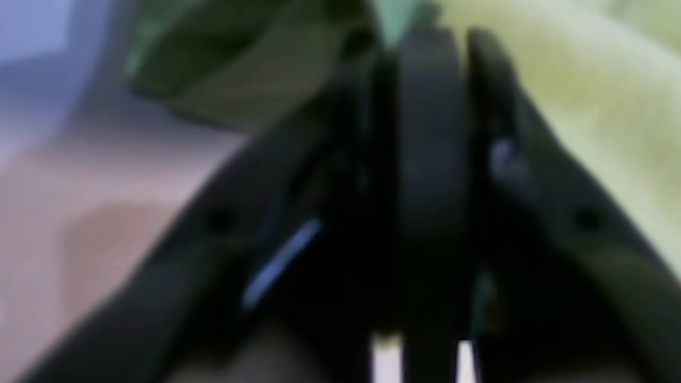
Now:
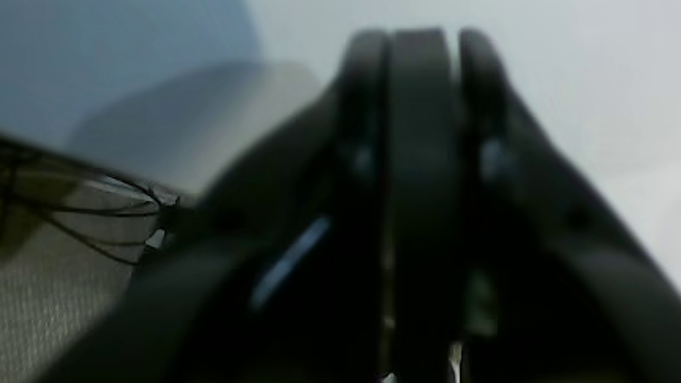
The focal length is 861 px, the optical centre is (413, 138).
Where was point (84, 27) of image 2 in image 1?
out of view
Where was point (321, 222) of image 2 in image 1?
on the gripper
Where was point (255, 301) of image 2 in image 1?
on the gripper
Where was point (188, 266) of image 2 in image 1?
on the gripper
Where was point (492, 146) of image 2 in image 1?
on the gripper
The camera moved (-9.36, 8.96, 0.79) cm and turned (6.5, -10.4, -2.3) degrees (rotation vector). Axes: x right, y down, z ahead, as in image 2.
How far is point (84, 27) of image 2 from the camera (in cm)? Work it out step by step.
Same point in image 1: out of view, so can't triangulate
Depth by eye ~ 13.0 cm
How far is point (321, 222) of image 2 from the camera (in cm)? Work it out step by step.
Same point in image 1: it moves with the camera, so can't triangulate
Depth by eye ~ 8.7 cm
